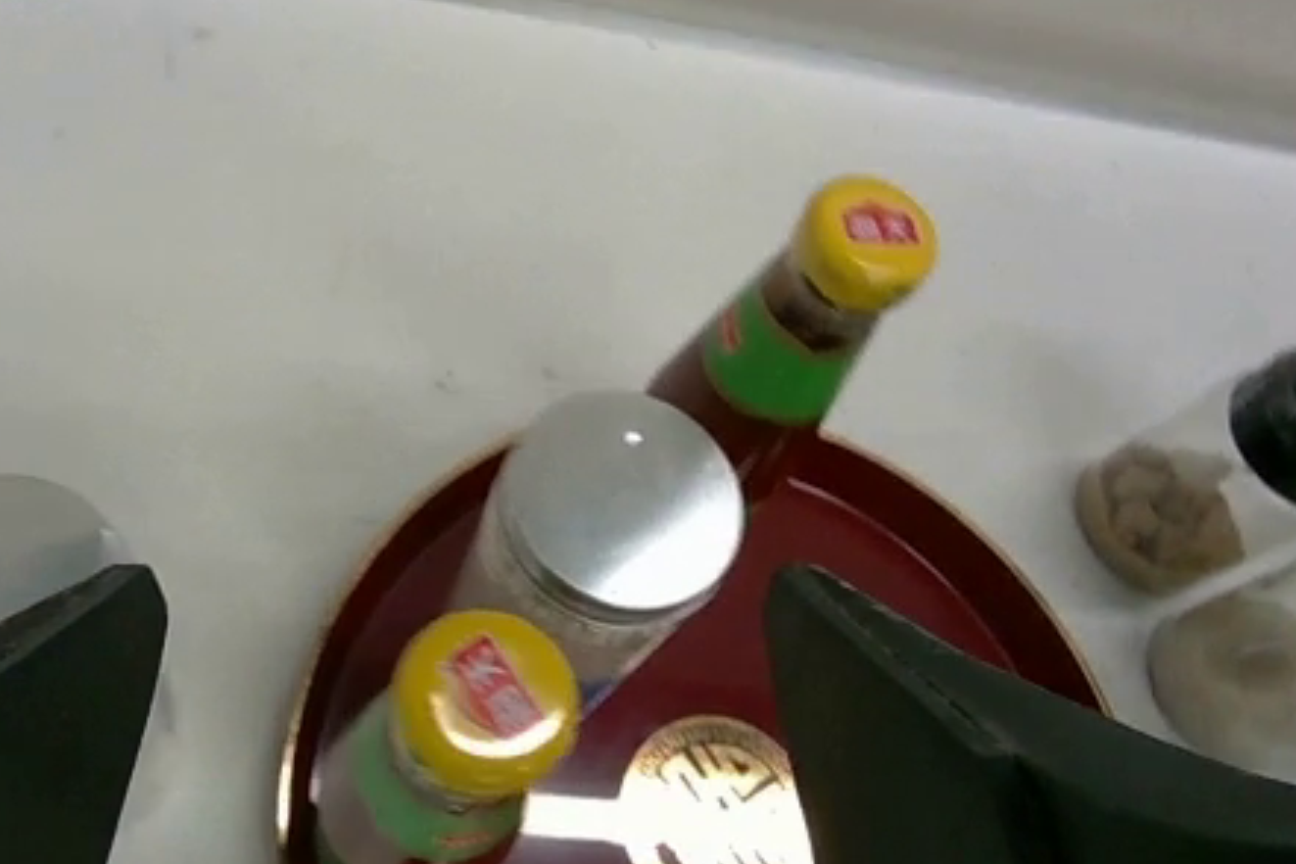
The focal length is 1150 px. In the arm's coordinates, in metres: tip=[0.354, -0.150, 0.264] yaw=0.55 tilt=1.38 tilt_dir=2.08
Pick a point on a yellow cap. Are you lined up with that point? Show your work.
Yellow cap: at (489, 700)
Going straight down, the gripper lands at: (377, 754)
Error right in the image ≈ 0.016 m
Error up in the image ≈ 0.003 m
Image right, in the arm's axes = (cos(yaw), sin(yaw)) = (cos(0.55), sin(0.55)) = (0.853, 0.523)
Image up, in the arm's axes = (-sin(yaw), cos(yaw)) = (-0.523, 0.853)
Move = error right × image right + error up × image up = 0.016 × (0.853, 0.523) + 0.003 × (-0.523, 0.853) = (0.012, 0.011) m
New position = tip + move = (0.354, -0.150) + (0.012, 0.011) = (0.366, -0.139) m
Length of the move = √(0.012² + 0.011²) = 0.016 m
Lined up (within 0.02 m)? 0.016 < 0.02, so yes
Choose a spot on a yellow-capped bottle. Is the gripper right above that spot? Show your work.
Yellow-capped bottle: at (762, 374)
Going straight down, the gripper lands at: (377, 754)
Error right in the image ≈ 0.099 m
Error up in the image ≈ 0.110 m
Image right, in the arm's axes = (cos(yaw), sin(yaw)) = (cos(0.55), sin(0.55)) = (0.853, 0.523)
Image up, in the arm's axes = (-sin(yaw), cos(yaw)) = (-0.523, 0.853)
Move = error right × image right + error up × image up = 0.099 × (0.853, 0.523) + 0.110 × (-0.523, 0.853) = (0.027, 0.146) m
New position = tip + move = (0.354, -0.150) + (0.027, 0.146) = (0.381, -0.004) m
Length of the move = √(0.027² + 0.146²) = 0.148 m
Lined up (within 0.02 m)? 0.148 ≥ 0.02, so no
